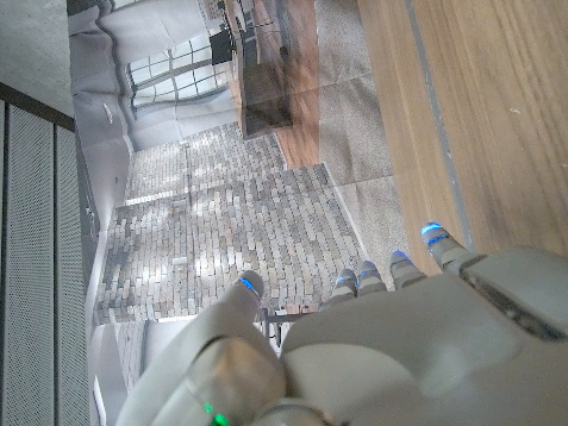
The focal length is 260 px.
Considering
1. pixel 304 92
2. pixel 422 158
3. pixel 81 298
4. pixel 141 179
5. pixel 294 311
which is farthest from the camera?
pixel 81 298

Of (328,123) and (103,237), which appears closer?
(328,123)

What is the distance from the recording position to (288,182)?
0.602 m

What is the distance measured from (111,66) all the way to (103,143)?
0.207 meters

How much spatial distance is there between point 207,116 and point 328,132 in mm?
306

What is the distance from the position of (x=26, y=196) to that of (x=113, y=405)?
1.147 m

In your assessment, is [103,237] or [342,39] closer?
[342,39]

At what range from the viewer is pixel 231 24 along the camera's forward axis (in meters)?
0.693

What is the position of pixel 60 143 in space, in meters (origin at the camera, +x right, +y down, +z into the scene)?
(-1.205, -0.342, 1.531)

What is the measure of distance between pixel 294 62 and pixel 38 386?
162.2cm

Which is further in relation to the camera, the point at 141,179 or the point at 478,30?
the point at 141,179

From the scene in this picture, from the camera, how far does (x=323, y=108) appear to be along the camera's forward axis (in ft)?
1.973

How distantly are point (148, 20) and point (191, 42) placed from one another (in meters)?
0.145

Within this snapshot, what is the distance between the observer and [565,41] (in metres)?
0.106

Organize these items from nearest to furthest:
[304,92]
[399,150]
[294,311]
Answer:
[399,150] < [294,311] < [304,92]

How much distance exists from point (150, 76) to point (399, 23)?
0.676 metres

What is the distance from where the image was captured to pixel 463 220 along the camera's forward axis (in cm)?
22.7

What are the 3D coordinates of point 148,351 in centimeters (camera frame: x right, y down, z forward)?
(-33.3, 31.7, 66.2)

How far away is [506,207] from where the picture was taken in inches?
6.36

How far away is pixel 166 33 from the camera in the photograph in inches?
29.63

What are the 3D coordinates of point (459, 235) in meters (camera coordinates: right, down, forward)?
(0.168, 0.020, 0.242)

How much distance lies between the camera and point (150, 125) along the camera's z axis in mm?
729

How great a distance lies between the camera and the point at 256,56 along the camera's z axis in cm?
67.2
